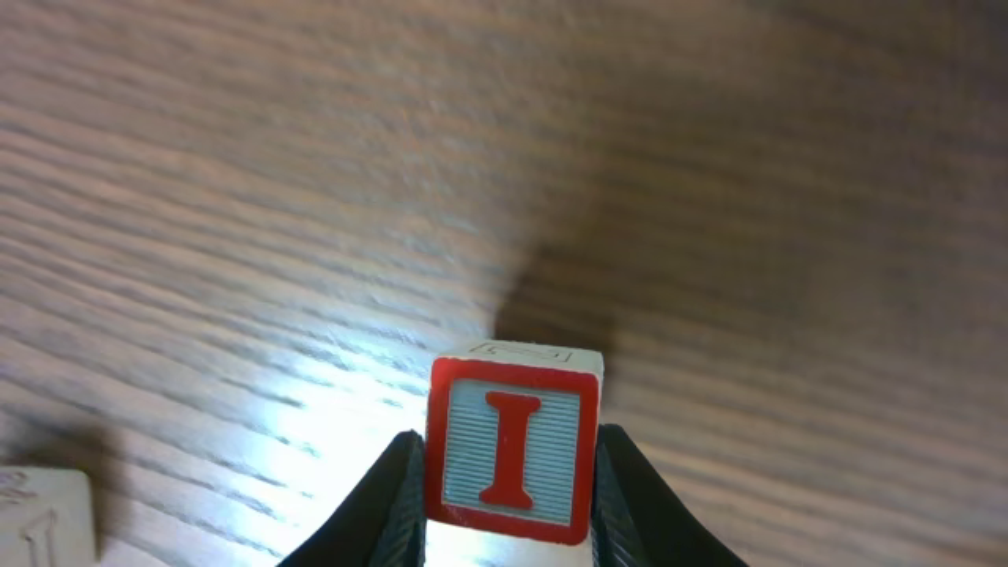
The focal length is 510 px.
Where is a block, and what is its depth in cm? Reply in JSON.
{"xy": [512, 402], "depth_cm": 8.3}
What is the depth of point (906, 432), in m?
0.123
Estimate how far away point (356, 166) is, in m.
0.124
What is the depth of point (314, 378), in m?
0.133
